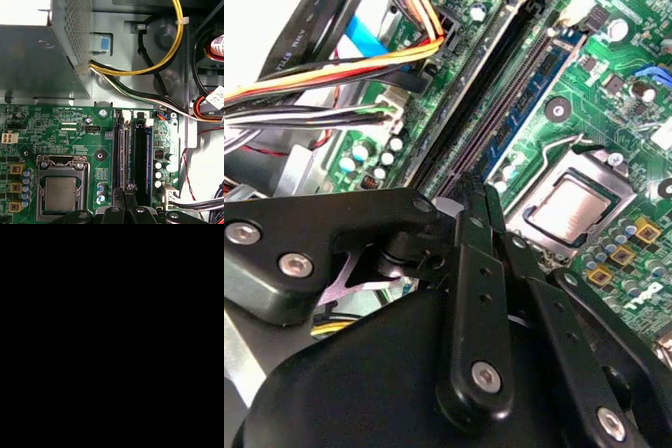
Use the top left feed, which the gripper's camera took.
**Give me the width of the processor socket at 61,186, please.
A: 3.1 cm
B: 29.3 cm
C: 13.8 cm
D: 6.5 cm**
A

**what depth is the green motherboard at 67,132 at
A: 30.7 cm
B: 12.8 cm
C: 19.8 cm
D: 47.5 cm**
C

